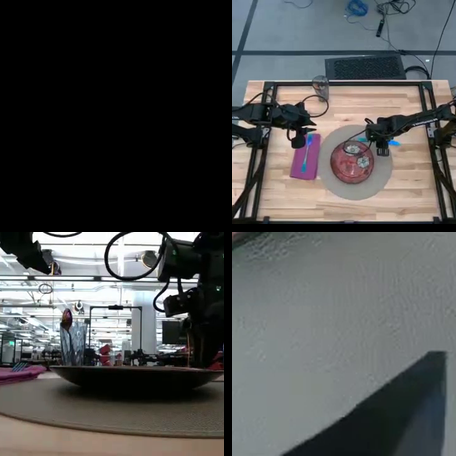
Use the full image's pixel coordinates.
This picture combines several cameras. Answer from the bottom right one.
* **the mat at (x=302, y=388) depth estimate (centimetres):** 15.0
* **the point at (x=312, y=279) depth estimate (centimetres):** 13.9
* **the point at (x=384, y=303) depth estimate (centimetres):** 13.6
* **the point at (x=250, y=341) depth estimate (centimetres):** 14.8
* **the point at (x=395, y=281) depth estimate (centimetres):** 13.3
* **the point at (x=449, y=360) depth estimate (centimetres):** 13.7
